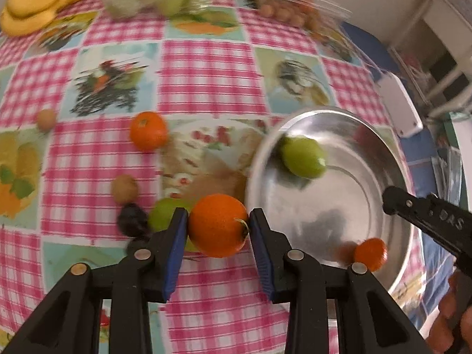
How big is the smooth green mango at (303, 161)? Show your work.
True size ≈ 4.0 cm
Edges: (303, 136), (303, 177)
Size in pixels = 177 − 136 = 41 px
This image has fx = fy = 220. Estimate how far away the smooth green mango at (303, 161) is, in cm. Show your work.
Depth = focal length × true size / size in pixels = 220 × 4.0 / 41 = 21.5 cm
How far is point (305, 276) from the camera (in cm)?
6.3
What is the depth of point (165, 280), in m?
0.069
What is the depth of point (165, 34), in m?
0.271
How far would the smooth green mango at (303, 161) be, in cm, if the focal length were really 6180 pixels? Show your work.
Depth = focal length × true size / size in pixels = 6180 × 4.0 / 41 = 602.9 cm
